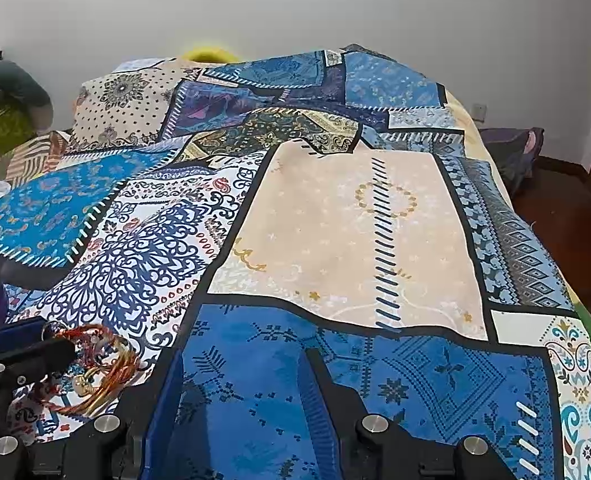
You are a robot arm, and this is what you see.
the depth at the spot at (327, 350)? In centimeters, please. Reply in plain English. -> In camera coordinates, the spot at (327, 350) has a depth of 15.7 centimeters.
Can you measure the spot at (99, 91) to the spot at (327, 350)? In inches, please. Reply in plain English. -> The vector from the spot at (99, 91) to the spot at (327, 350) has a length of 27.3 inches.
